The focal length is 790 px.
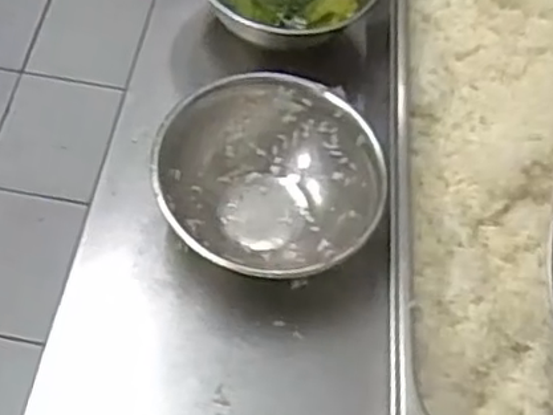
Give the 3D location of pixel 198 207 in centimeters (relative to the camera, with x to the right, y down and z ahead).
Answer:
(-6.4, 0.0, 63.3)

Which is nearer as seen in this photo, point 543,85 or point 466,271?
point 466,271

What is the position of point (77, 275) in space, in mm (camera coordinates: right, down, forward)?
(-153, 52, 593)

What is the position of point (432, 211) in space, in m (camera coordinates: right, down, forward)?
(0.115, 0.003, 0.593)

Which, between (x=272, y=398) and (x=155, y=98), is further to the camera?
(x=155, y=98)

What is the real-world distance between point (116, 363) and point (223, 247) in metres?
0.128

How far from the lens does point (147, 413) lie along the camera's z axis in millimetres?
551

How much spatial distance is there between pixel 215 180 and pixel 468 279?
0.217m

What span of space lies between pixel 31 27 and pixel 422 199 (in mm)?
1509

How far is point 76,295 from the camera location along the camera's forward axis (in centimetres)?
58.5

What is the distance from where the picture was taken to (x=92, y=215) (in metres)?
0.627

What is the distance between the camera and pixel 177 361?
57.5 cm

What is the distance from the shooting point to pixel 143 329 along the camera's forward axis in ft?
1.917

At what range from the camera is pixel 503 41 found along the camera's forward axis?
2.138 feet

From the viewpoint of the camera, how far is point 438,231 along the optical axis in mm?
588

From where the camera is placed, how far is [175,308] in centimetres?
60.0

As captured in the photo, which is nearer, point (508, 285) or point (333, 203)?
point (508, 285)

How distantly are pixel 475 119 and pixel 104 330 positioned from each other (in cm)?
33.1

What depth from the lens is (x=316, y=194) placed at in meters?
0.646

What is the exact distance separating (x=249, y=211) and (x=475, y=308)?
0.198 meters

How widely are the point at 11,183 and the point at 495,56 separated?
46.97 inches
